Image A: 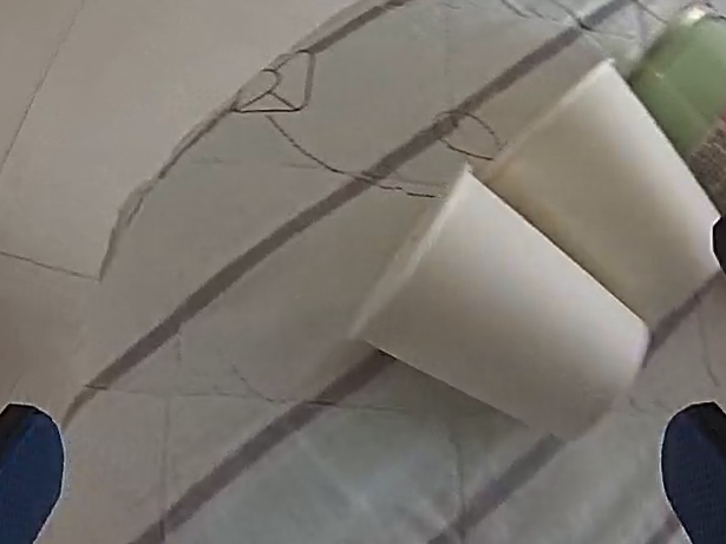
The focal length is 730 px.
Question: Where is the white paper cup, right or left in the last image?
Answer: right

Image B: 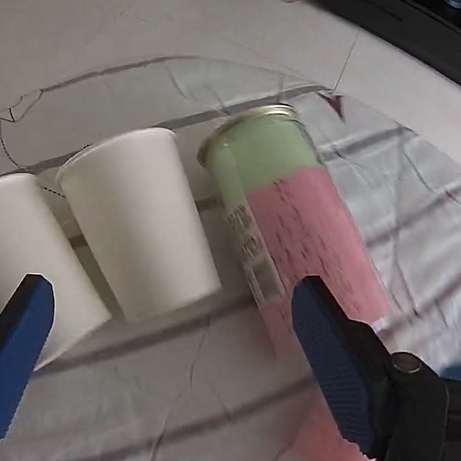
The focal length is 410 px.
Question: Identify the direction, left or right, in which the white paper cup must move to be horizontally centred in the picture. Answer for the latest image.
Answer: right

